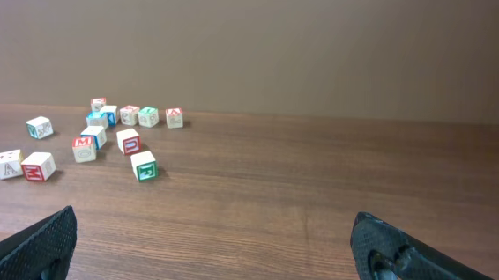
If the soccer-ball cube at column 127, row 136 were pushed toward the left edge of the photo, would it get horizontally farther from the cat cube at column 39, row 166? no
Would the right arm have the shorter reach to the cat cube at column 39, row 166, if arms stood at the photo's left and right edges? no
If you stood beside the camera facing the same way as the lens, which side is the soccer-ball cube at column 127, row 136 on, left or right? left
